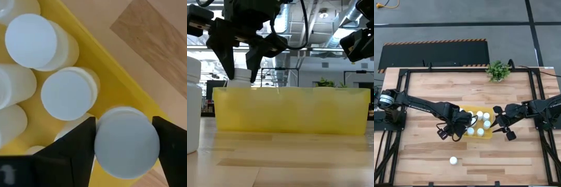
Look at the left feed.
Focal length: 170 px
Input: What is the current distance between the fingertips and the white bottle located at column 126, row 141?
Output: 20 mm
